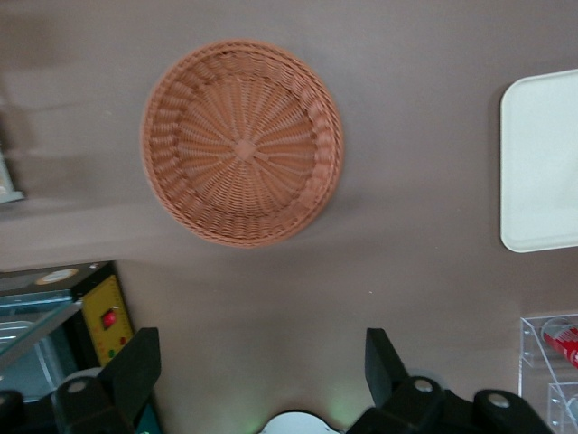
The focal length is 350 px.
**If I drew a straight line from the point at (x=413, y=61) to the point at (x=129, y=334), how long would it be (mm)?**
approx 669mm

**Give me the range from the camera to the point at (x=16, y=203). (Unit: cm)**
It's about 61.3cm away.

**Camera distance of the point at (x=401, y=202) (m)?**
I'd say 0.564m.

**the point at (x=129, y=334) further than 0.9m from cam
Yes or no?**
no

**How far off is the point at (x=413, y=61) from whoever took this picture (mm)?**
I'd say 508mm.

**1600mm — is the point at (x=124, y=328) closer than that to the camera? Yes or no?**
yes

